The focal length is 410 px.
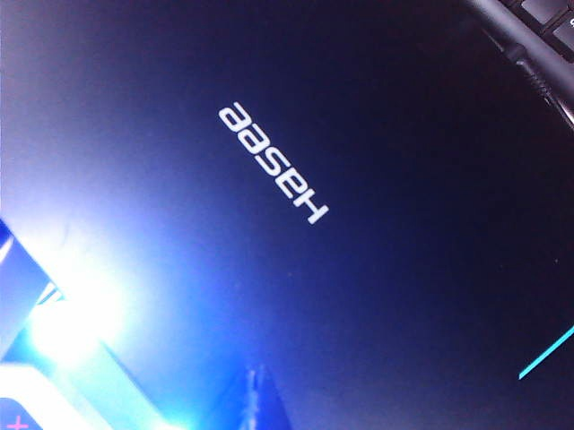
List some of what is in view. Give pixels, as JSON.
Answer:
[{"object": "lid", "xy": [359, 270]}]

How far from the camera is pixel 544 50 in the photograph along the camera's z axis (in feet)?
0.759

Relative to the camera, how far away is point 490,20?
0.234 metres

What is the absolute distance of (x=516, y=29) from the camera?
23.3 centimetres
